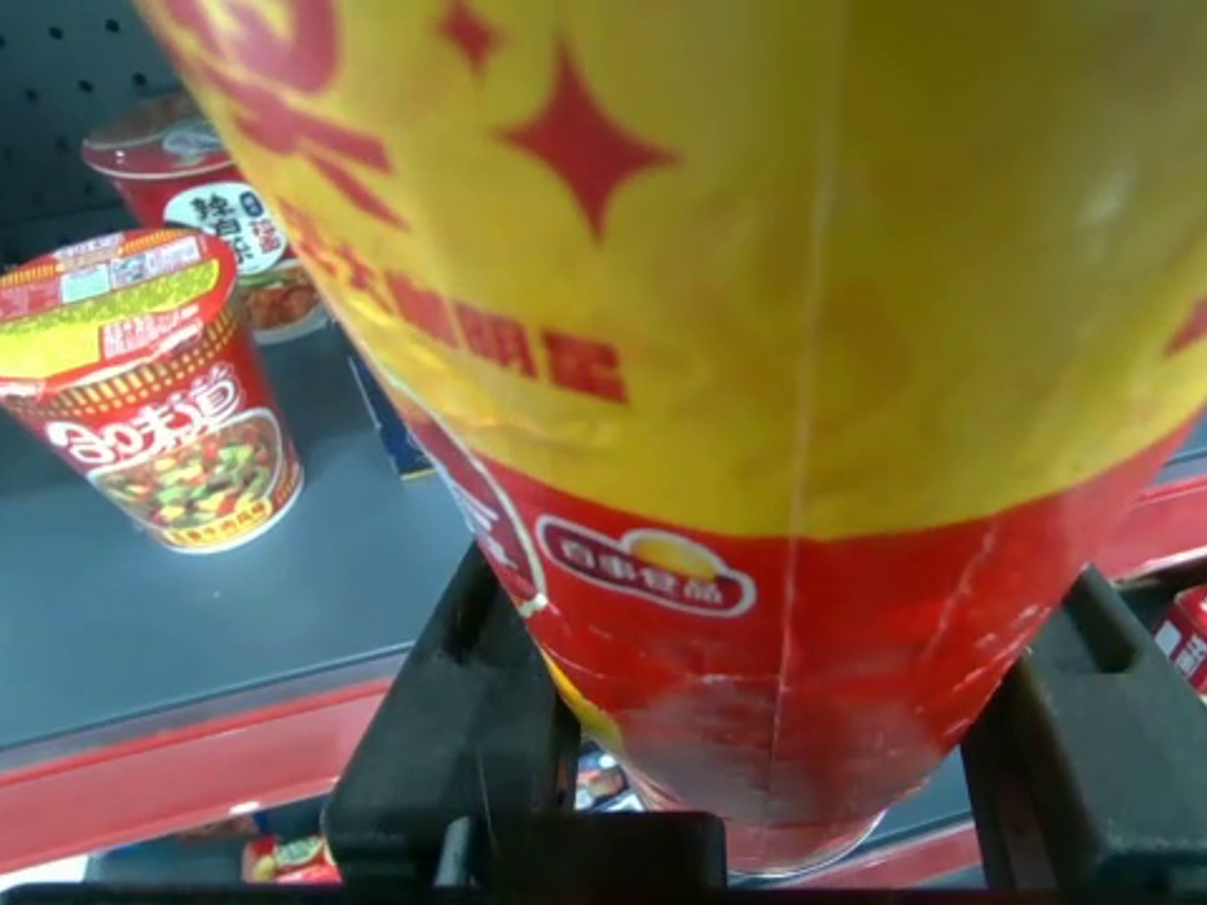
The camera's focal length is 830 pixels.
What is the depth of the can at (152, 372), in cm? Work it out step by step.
True size ~ 8.9 cm
Edges: (77, 468), (235, 270)
Size in the image = sqrt((235 - 77)**2 + (468 - 270)**2) = 253 px
Distance = focal length * true size / size in the image = 830 * 8.9 / 253 = 29.2 cm
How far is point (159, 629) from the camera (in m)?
0.313
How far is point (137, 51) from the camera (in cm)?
38.4
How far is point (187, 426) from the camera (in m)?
0.289
